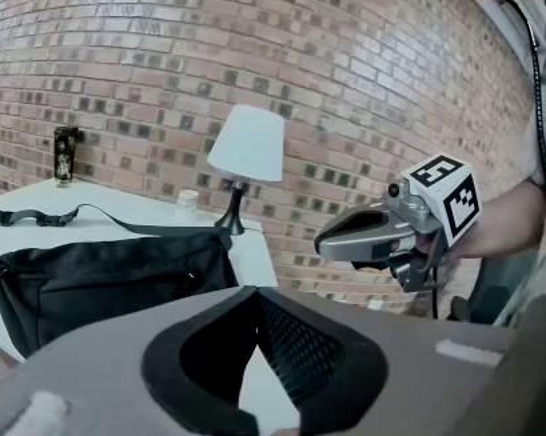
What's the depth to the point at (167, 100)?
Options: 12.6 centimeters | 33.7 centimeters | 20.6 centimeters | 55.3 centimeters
55.3 centimeters
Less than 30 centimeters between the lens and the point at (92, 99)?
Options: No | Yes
No
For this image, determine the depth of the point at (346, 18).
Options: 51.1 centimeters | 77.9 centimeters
51.1 centimeters
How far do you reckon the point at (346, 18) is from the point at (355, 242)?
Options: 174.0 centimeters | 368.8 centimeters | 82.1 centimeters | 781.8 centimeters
82.1 centimeters
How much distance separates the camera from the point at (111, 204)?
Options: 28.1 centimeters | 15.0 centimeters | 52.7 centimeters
52.7 centimeters
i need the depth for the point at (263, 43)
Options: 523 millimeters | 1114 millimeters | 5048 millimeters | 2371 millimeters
523 millimeters
